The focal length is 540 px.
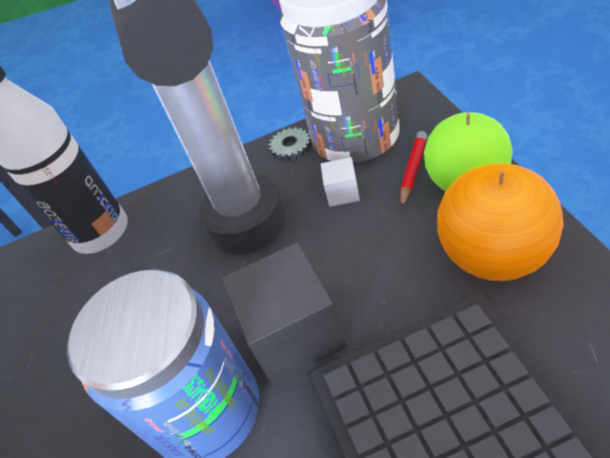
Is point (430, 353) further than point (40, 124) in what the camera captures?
No

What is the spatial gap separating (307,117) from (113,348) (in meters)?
0.275

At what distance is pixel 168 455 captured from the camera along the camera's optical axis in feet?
1.065

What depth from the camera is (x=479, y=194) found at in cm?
34.2

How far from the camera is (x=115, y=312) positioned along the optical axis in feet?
0.937

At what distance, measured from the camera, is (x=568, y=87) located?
1571 mm

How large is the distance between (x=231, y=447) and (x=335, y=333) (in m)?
0.096

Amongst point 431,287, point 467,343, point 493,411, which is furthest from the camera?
point 431,287

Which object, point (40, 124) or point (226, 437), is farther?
point (40, 124)

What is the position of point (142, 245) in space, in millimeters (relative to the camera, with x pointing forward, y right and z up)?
(479, -144, -15)

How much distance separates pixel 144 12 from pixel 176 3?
18 mm

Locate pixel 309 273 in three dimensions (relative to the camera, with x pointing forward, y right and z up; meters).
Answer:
(0.350, 0.003, -0.029)

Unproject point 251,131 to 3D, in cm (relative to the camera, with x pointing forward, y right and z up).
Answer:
(175.3, -17.4, 31.6)

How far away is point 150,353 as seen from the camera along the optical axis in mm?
264

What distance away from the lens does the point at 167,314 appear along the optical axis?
0.278 m

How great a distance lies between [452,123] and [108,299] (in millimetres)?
273

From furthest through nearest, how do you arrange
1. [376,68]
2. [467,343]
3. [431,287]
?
1. [376,68]
2. [431,287]
3. [467,343]

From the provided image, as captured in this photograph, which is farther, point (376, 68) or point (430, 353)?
point (376, 68)

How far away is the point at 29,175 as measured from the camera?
0.413 m

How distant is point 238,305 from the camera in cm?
34.5

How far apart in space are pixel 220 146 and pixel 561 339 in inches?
10.19

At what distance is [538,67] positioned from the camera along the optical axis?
5.434 feet
